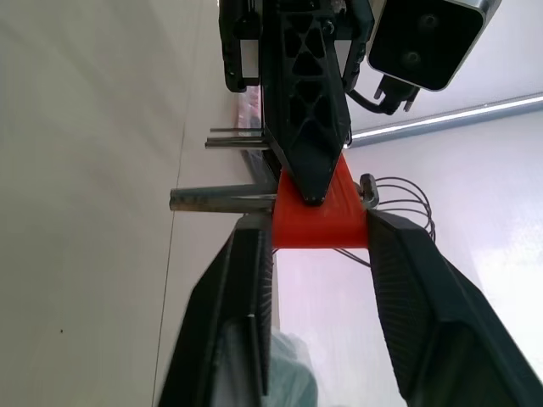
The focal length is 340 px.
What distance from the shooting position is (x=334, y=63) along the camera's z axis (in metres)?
0.108

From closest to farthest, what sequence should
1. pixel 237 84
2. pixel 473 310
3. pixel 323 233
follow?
pixel 473 310
pixel 323 233
pixel 237 84

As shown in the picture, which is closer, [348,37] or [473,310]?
[473,310]

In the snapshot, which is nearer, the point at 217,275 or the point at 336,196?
the point at 217,275

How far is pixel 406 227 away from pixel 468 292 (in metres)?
0.019

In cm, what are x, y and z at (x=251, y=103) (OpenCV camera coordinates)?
(-3.0, -17.2, 58.1)

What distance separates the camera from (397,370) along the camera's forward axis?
0.235 ft

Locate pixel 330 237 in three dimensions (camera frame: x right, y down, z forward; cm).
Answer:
(1.7, 1.0, 9.5)

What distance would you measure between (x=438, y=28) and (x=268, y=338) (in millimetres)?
139

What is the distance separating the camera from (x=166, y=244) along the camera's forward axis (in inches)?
11.52

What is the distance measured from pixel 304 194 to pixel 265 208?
13 millimetres

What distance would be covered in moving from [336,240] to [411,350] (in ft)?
0.117

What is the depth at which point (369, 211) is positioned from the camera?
9.3cm

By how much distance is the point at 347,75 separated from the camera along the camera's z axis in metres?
0.145

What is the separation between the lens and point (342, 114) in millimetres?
101

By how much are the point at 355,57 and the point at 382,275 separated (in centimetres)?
9.6

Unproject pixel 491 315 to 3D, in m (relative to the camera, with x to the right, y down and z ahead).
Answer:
(0.040, 0.020, 0.060)

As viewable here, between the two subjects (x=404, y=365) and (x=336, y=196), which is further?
(x=336, y=196)

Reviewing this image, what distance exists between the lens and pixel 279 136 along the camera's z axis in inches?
3.99

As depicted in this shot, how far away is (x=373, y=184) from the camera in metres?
0.103

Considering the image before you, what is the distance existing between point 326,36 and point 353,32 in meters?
0.020

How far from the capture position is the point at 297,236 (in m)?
0.095

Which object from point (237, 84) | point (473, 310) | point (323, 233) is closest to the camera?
point (473, 310)
